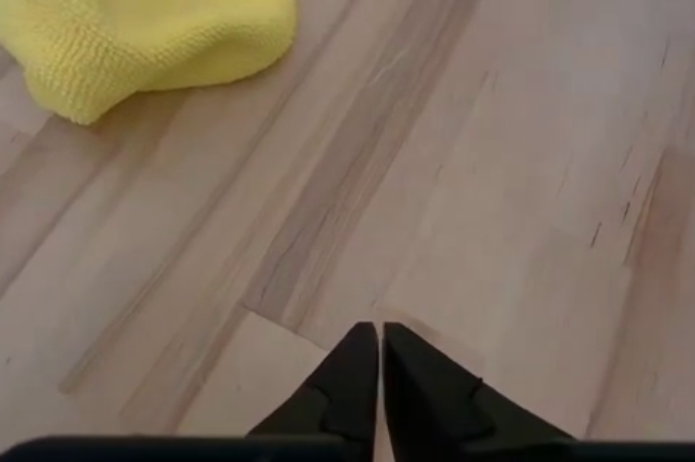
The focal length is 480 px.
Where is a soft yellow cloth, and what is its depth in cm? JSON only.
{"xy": [101, 50], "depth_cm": 13.5}
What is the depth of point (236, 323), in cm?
16.5
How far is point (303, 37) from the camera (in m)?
0.20
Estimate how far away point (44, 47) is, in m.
0.13
